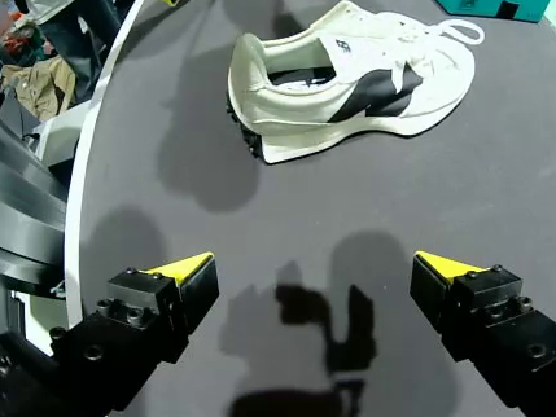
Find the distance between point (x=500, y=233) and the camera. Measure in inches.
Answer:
8.6 in.
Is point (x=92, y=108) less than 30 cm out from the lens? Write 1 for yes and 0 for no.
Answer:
0
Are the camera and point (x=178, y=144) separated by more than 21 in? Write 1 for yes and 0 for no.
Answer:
0
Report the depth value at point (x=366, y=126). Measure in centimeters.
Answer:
26.4 cm.
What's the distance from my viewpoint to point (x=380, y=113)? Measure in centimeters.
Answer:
24.2 cm.
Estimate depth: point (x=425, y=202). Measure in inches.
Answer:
9.7 in.
